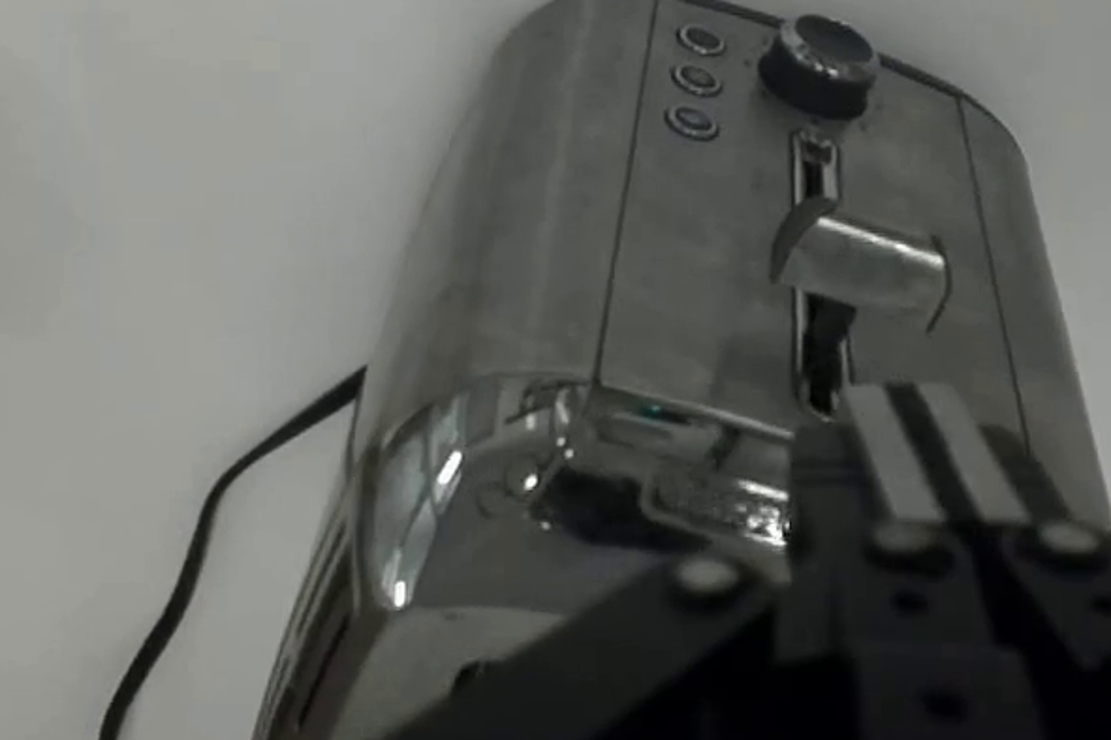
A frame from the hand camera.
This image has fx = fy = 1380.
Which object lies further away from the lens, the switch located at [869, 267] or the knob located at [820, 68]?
knob

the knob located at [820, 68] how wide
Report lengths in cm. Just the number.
2.5

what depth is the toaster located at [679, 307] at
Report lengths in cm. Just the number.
24.7

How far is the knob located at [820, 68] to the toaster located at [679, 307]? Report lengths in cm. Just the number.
9.0

